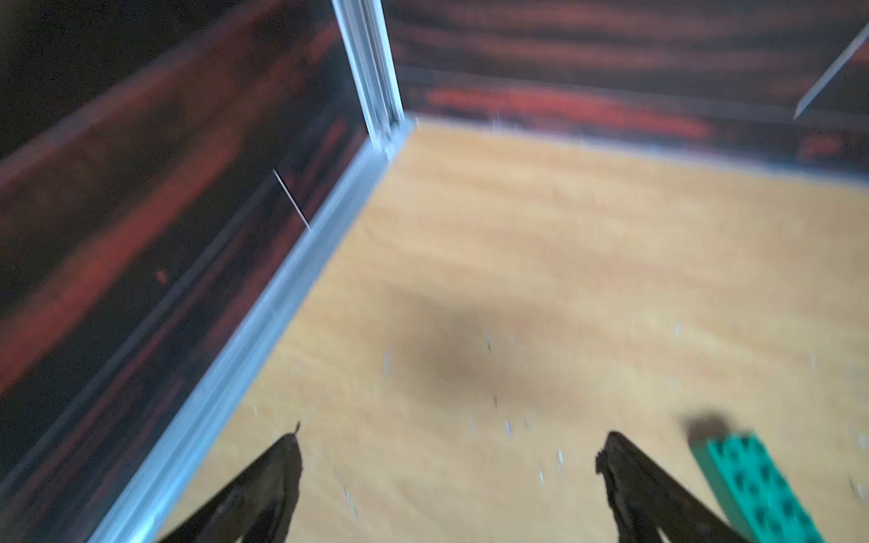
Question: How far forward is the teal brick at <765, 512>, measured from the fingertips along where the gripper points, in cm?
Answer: The forward distance from the fingertips along the gripper's pointing direction to the teal brick at <765, 512> is 3.2 cm.

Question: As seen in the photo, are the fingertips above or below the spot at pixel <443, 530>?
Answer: In the photo, the fingertips are above the spot at pixel <443, 530>.

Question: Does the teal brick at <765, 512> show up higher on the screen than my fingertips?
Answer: No.

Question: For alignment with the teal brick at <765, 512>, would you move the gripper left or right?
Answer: The teal brick at <765, 512> lies to the gripper's right.

